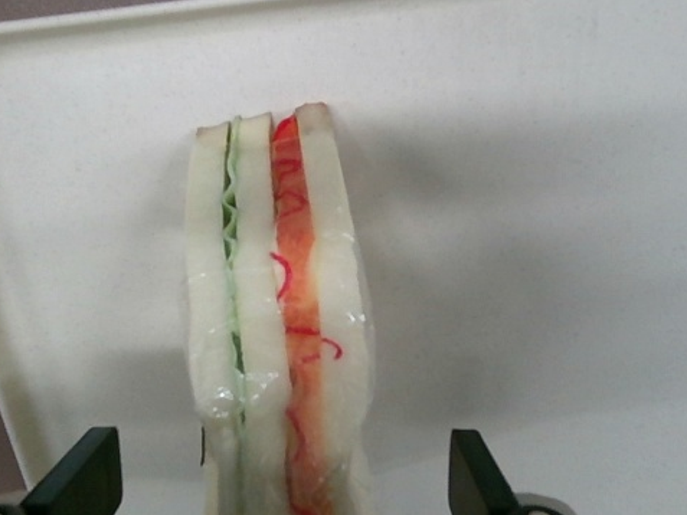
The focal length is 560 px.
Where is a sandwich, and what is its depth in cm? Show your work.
Location: (277, 338)
Edge pixels: (189, 353), (373, 348)
Apparent span = √((373 − 189)² + (353 − 348)²) = 184 px
Physical span ≈ 4.8 cm
Distance = focal length × physical span / apparent span = 560 × 4.8 / 184 = 14.6 cm
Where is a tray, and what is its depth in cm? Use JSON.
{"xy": [558, 193], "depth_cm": 20.7}
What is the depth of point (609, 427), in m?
0.239
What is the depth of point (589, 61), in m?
0.193
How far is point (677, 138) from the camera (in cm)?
20.3
